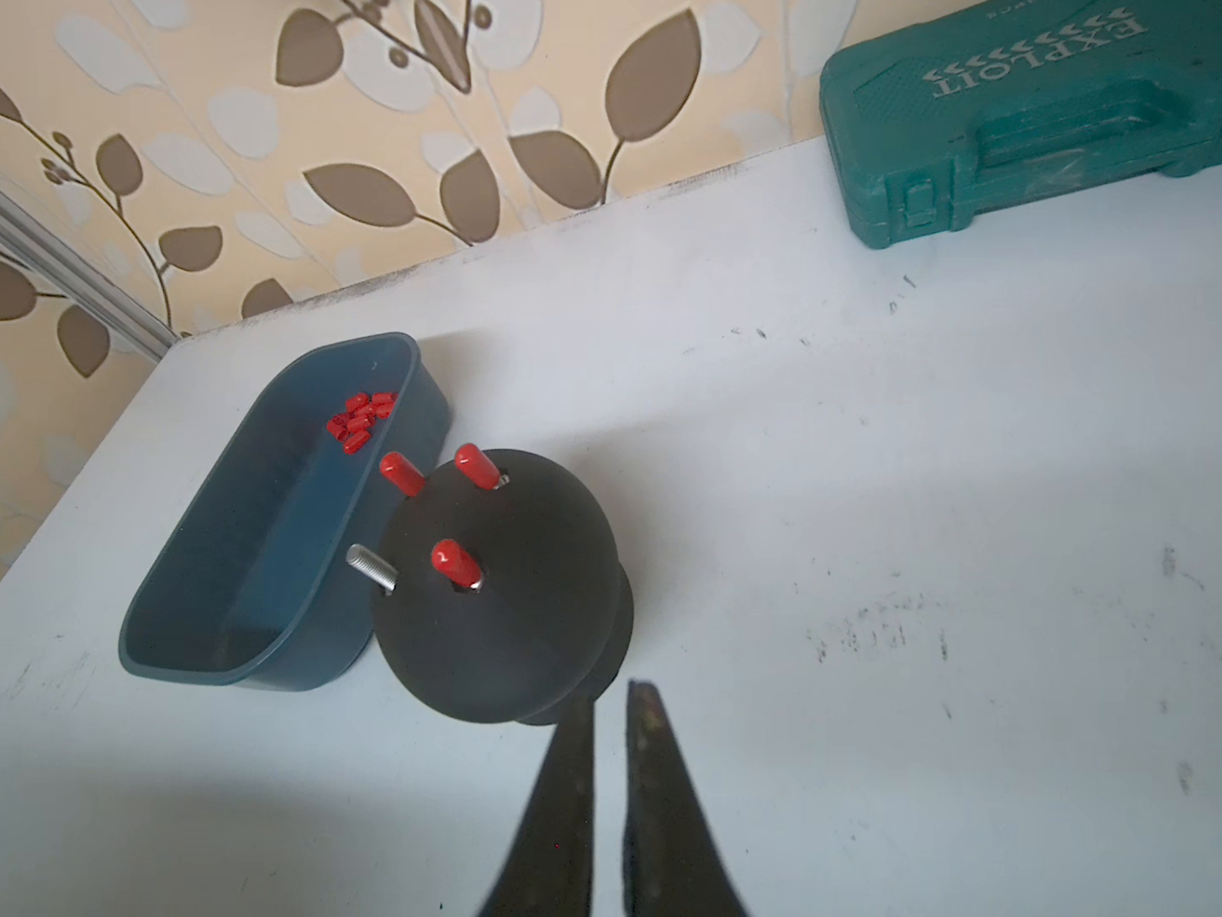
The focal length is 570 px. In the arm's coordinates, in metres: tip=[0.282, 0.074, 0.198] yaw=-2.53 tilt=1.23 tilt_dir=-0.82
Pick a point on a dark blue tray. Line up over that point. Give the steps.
Dark blue tray: at (247, 610)
Spot straight below the gripper: (784, 863)
Offset right in the picture ≈ -0.369 m
Offset up in the picture ≈ 0.155 m
Picture right, in the arm's axes = (cos(yaw), sin(yaw)) = (cos(-2.53), sin(-2.53)) = (-0.819, -0.574)
Picture up, in the arm's axes = (-sin(yaw), cos(yaw)) = (0.574, -0.819)
Move = offset right × picture right + offset up × picture up = -0.369 × (-0.819, -0.574) + 0.155 × (0.574, -0.819) = (0.391, 0.085) m
New position = tip + move = (0.282, 0.074) + (0.391, 0.085) = (0.673, 0.159) m
Length of the move = √(0.391² + 0.085²) = 0.400 m
Already lined up (within 0.02 m)? 0.400 ≥ 0.02, so no
